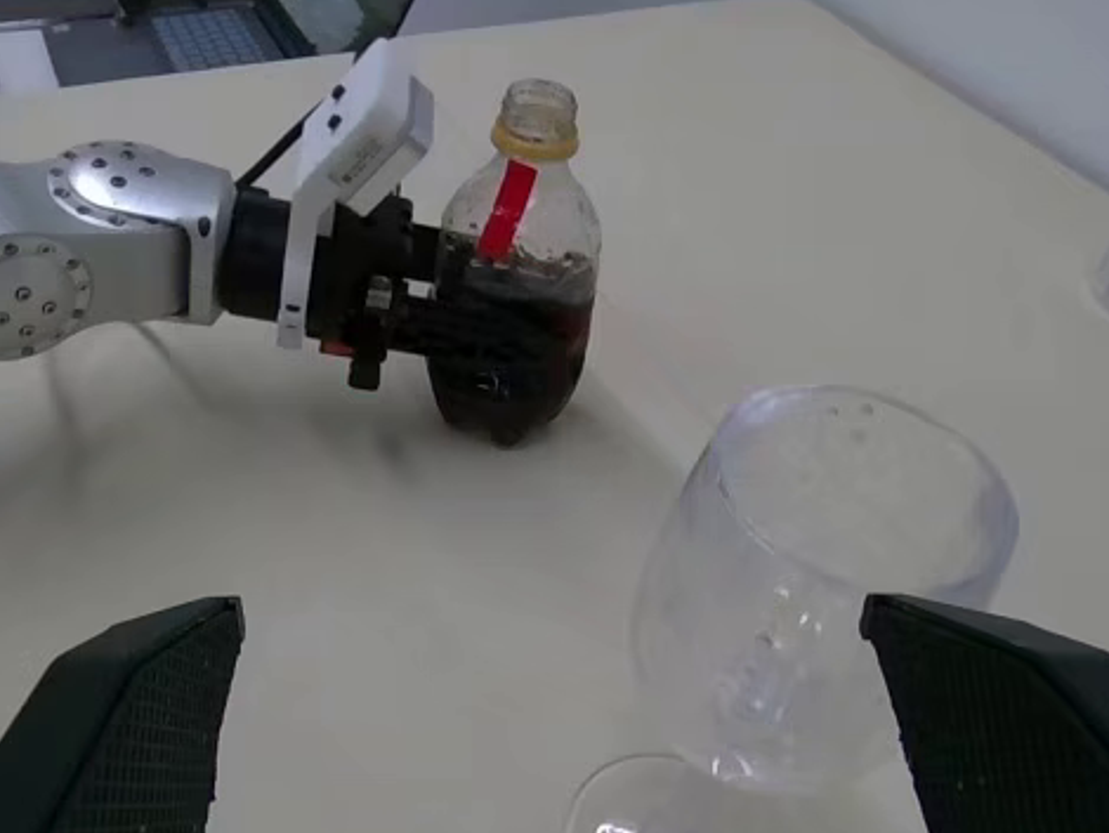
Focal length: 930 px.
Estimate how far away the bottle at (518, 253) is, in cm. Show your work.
Physical size ≈ 14.6 cm
Edge pixels: (496, 442), (539, 81)
Size in pixels = √((539 - 496)² + (442 - 81)²) = 364 px
Depth = focal length · physical size / size in pixels = 930 · 14.6 / 364 = 37.3 cm
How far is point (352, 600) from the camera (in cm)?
35.5
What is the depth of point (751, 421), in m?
0.195
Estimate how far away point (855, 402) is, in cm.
20.0
